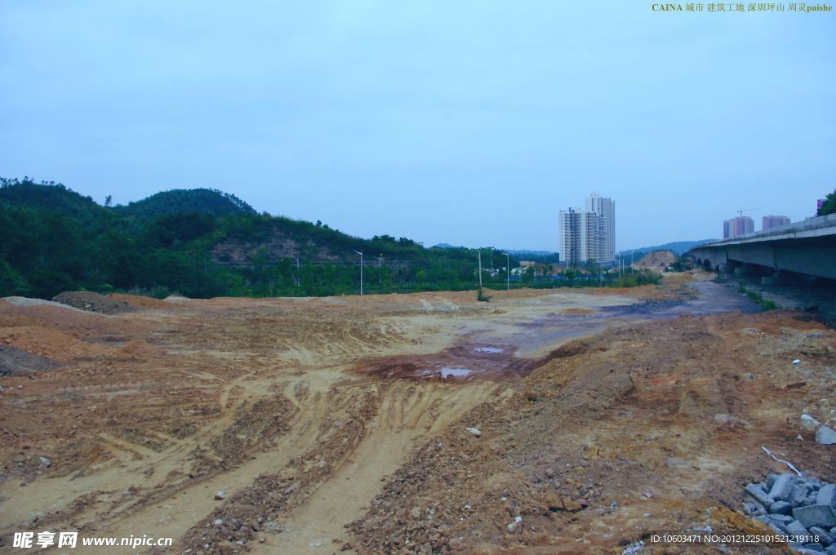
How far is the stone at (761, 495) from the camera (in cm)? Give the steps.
Opposite edges: (746, 484), (772, 504)
True span ≈ 29.9 cm
Span in pixels = √((772 − 746)² + (504 − 484)²) = 33 px
Focal length ≈ 540 px
Depth = focal length × true span / span in pixels = 540 × 29.9 / 33 = 489.3 cm
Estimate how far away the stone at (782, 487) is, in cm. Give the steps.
Opposite edges: (789, 473), (775, 500)
True span ≈ 27.2 cm
Span in pixels = √((789 − 775)² + (500 − 473)²) = 30 px
Depth = focal length × true span / span in pixels = 540 × 27.2 / 30 = 489.6 cm
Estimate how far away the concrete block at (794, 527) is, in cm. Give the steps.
Opposite edges: (784, 529), (805, 528)
True span ≈ 16.8 cm
Span in pixels = √((805 − 784)² + (529 − 528)²) = 21 px
Depth = focal length × true span / span in pixels = 540 × 16.8 / 21 = 432.0 cm
